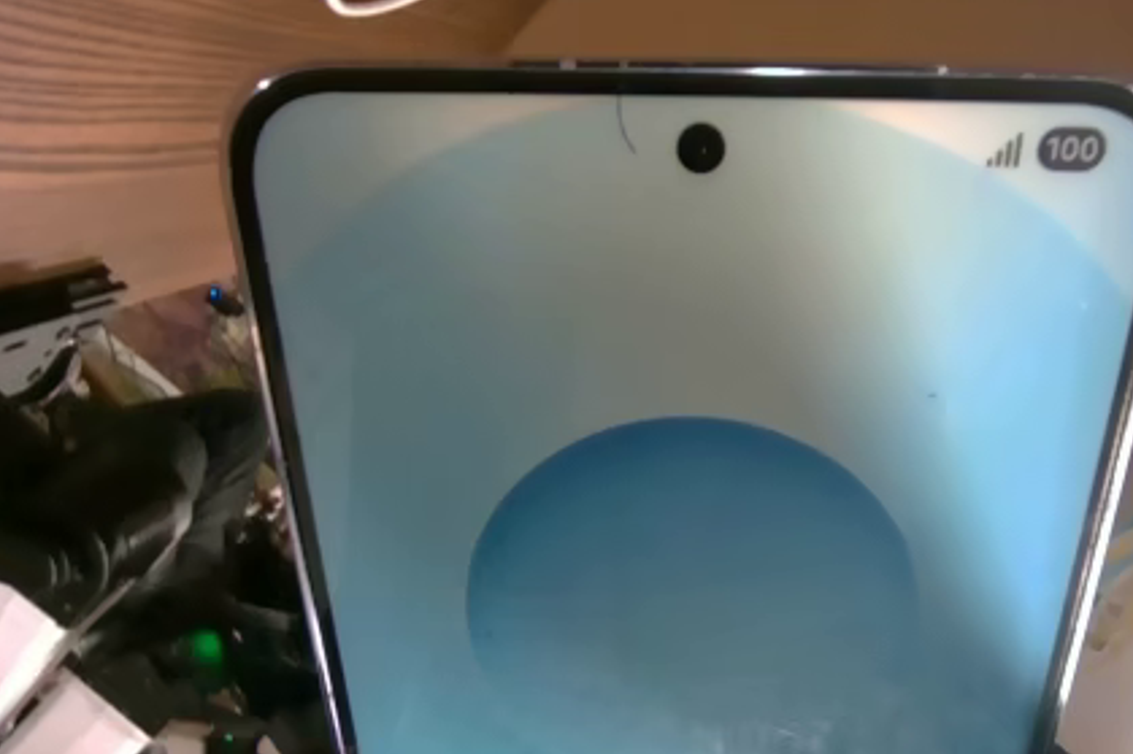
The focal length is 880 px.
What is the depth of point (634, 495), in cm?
7.6
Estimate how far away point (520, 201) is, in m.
0.07
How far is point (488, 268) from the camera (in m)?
0.07
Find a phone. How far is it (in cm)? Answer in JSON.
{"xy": [707, 322], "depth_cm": 7.0}
